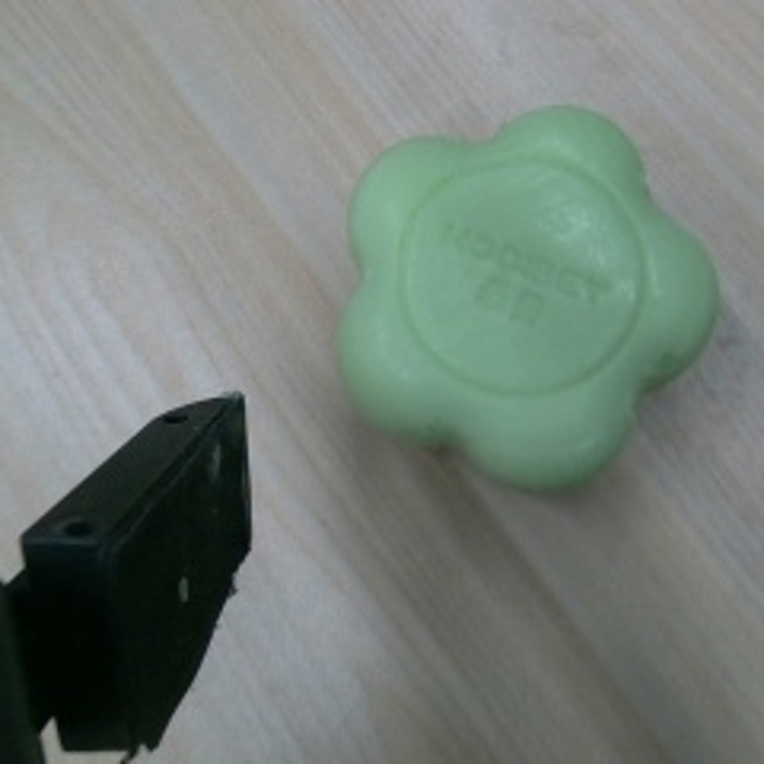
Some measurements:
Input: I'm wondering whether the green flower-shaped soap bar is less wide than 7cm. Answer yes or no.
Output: Yes.
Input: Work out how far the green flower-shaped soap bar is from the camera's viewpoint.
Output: Roughly 10.8cm.
